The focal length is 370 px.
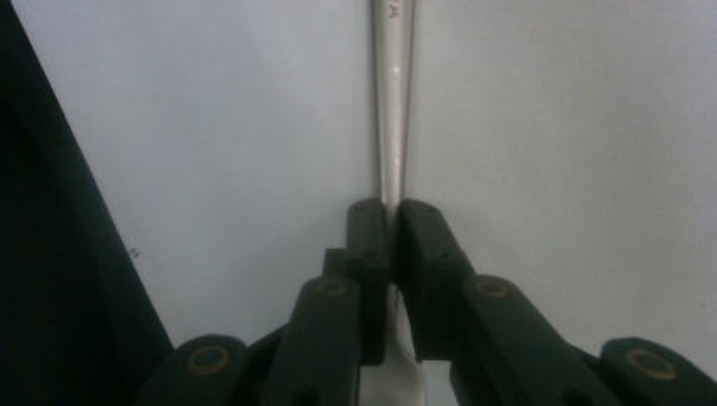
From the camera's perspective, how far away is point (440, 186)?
0.109 m

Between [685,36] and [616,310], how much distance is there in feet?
0.270

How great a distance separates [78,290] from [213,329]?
0.043 metres

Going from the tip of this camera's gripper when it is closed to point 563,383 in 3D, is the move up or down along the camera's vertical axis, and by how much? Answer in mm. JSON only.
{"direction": "down", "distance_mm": 17}

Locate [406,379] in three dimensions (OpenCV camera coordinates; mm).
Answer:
(12, 45, 94)

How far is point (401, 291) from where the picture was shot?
0.295 feet

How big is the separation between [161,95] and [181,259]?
4.9cm

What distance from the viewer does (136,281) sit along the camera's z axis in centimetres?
11.2

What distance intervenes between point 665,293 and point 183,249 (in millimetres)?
147

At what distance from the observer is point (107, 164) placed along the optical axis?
0.358ft

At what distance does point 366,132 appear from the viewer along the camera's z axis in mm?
106

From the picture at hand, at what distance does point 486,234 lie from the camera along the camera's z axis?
11.0 centimetres

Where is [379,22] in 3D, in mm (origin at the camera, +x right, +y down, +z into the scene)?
(5, -43, 88)

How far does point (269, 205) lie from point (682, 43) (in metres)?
0.128

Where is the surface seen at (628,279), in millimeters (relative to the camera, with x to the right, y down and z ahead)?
(82, 23, 111)

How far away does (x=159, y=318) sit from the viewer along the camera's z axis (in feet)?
0.371

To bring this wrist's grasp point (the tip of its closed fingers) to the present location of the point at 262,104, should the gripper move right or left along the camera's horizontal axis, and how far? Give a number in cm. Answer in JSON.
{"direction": "left", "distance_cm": 3.7}

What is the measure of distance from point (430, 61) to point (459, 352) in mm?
78

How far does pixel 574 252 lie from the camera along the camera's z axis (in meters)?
0.111

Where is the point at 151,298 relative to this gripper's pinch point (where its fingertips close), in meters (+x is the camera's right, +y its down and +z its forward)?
(-0.072, 0.023, 0.000)

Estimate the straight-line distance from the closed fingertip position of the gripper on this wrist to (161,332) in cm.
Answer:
7.8

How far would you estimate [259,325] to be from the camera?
113mm
